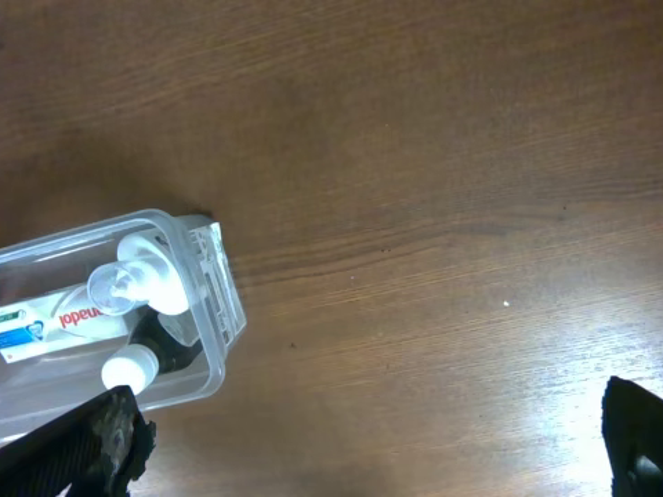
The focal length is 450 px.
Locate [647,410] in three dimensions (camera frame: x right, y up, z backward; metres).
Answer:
(0.057, -0.029, -0.078)

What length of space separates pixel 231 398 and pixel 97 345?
134 mm

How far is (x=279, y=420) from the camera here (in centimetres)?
41.6

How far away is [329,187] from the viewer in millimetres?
376

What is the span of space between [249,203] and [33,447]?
0.326 meters

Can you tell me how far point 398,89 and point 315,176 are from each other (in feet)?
0.318

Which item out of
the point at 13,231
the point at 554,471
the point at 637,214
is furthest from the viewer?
the point at 13,231

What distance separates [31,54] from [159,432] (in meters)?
0.356

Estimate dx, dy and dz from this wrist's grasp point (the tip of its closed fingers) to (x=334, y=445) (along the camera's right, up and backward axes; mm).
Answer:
(-1, -147, -319)

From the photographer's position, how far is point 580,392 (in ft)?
1.236

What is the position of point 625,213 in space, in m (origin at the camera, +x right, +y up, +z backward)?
(0.237, 0.028, -0.348)

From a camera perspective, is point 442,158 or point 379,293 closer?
point 442,158

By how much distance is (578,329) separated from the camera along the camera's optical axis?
36.8cm

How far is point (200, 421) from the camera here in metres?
0.427

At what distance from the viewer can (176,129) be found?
38.4 centimetres

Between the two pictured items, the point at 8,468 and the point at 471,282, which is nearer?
the point at 8,468

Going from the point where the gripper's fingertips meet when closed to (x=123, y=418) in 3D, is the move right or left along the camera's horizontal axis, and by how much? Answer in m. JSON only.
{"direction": "left", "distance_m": 0.046}

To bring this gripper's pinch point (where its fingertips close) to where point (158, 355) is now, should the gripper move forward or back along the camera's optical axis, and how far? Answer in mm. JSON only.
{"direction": "forward", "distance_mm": 234}

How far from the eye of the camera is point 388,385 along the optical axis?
39.7 cm

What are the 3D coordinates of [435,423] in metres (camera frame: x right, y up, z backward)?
(0.094, -0.157, -0.398)

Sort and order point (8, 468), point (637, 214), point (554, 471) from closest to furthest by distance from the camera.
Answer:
point (8, 468) < point (637, 214) < point (554, 471)

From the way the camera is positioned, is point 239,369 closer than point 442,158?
No

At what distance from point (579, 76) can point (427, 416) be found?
31.0 centimetres

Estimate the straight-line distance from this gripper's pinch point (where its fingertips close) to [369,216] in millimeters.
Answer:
288

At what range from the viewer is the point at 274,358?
16.02 inches

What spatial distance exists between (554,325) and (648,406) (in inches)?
12.70

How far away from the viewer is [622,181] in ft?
1.131
